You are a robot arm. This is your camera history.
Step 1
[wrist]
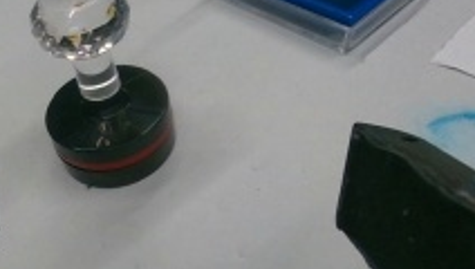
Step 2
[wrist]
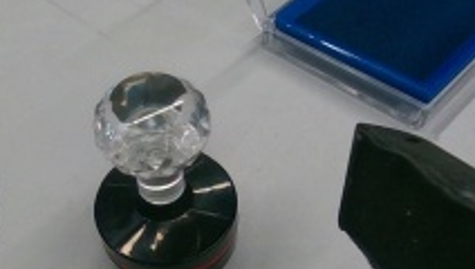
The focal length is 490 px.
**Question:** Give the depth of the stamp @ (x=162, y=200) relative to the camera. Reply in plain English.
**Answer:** I'd say 6.4 in.

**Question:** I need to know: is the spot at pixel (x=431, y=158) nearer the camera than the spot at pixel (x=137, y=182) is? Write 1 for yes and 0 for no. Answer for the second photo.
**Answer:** 1

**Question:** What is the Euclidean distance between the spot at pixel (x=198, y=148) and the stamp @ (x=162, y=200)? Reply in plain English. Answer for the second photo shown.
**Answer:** About 1.2 in apart.

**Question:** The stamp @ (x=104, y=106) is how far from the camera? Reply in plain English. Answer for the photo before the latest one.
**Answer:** 7.6 in, roughly.

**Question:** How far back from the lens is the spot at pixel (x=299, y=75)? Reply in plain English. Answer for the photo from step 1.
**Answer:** It's about 9.4 in away.

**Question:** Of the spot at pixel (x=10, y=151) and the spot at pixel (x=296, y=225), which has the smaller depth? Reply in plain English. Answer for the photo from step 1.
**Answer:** Pretty sure it's the spot at pixel (x=296, y=225).

